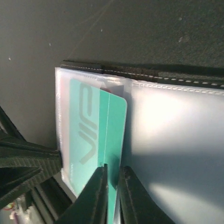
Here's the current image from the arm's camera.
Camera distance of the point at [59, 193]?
~20.5 centimetres
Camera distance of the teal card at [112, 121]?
~9.5 centimetres
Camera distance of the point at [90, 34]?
~11.9 centimetres
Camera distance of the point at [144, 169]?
~9.0 centimetres
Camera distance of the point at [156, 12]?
~8.1 centimetres
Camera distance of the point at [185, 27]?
~7.2 centimetres
